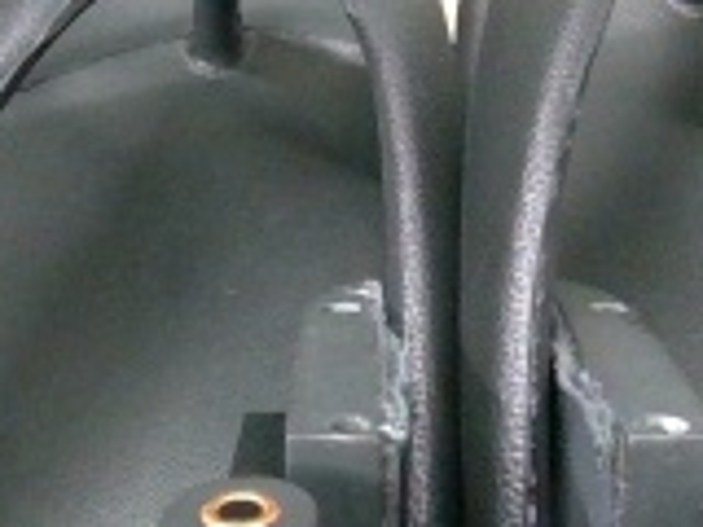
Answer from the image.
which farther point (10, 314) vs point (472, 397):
point (10, 314)
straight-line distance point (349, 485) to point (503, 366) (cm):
2.1
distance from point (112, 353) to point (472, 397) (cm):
10.6
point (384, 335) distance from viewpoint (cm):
9.5
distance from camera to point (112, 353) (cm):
18.0
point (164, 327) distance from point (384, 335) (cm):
9.3
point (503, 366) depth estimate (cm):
9.0
